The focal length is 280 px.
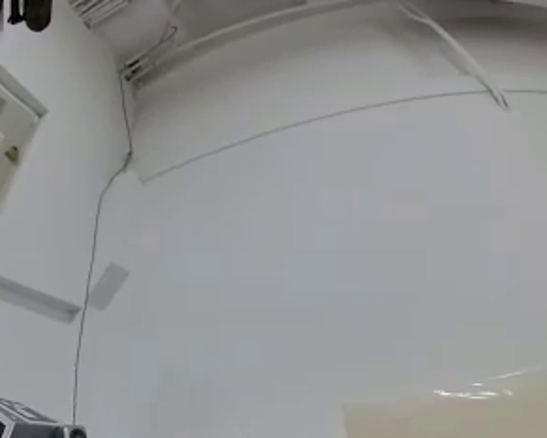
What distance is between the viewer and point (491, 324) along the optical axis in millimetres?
589

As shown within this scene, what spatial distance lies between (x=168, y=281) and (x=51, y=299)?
15.01 inches

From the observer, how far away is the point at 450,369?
1.836ft

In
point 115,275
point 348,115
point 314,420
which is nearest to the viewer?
point 314,420

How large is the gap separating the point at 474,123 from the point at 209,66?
1316 millimetres

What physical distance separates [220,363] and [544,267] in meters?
0.983

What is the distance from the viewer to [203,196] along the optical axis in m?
1.071

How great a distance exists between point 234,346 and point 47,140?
0.997 metres

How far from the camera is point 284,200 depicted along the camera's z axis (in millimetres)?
960

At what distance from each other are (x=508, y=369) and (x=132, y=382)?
1105 millimetres

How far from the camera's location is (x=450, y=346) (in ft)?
1.935

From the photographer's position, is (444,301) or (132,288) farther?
(132,288)

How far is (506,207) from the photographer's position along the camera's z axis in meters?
0.751

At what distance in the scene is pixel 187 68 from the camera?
1.628m

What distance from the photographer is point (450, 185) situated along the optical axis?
840mm

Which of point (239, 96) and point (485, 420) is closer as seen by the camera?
point (485, 420)

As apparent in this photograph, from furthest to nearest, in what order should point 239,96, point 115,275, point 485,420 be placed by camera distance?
1. point 239,96
2. point 115,275
3. point 485,420

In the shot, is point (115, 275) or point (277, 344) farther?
point (115, 275)

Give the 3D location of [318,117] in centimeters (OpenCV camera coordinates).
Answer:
(16.9, -39.8, 113.4)

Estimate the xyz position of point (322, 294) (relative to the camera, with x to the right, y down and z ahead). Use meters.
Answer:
(0.136, 0.202, 0.755)

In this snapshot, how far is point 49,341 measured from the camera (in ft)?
2.237

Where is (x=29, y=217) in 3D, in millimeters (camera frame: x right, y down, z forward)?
(-762, -60, 770)

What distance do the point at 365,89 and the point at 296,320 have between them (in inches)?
38.42
